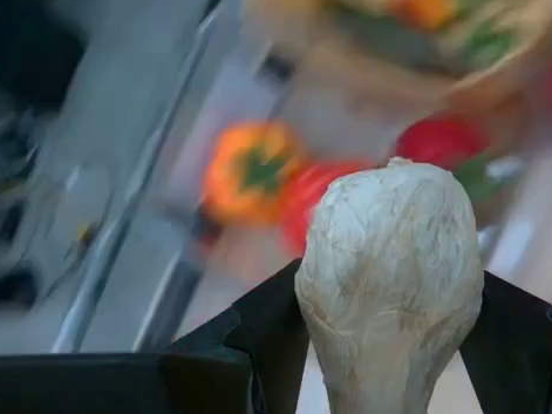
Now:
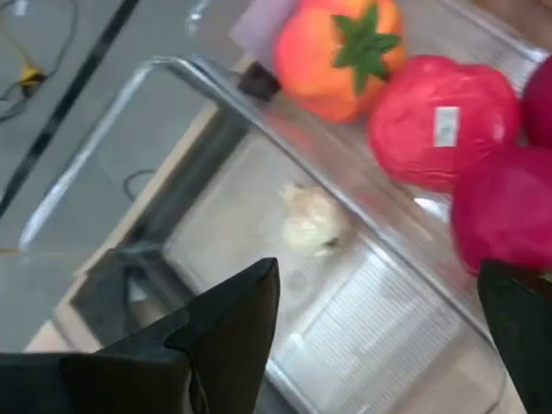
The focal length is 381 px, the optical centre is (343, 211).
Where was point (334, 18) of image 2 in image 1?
[229, 160]
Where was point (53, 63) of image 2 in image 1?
[100, 221]
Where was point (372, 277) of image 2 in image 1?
hidden
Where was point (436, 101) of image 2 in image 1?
[312, 201]
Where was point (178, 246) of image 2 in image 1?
hidden
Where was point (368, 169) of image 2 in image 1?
hidden
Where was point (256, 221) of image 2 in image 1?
hidden
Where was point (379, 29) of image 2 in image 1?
[268, 157]
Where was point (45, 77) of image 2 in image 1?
[95, 234]
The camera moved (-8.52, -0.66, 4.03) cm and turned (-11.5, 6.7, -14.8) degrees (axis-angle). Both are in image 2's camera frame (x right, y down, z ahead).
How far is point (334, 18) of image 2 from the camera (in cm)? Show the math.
Match in image 1: (229, 160)
Lens distortion: small
Without the rotation = (229, 160) rotated by (11.5, -6.7, 14.8) degrees = (200, 38)
Disparity in x = 200 - 334 = -134 px
Pixels from centre = 200 - 343 = -143 px
Depth = (focal length * move right - pixels from centre * move ahead) / disparity = (381 * (-8.52) - (-143) * 4.03) / (-134) = (-3246.12 - (-576.29)) / (-134) = -2669.83 / (-134) = 19.9 cm
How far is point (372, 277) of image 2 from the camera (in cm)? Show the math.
Match in image 1: hidden, so can't triangulate
Depth by eye ~ 26.1 cm
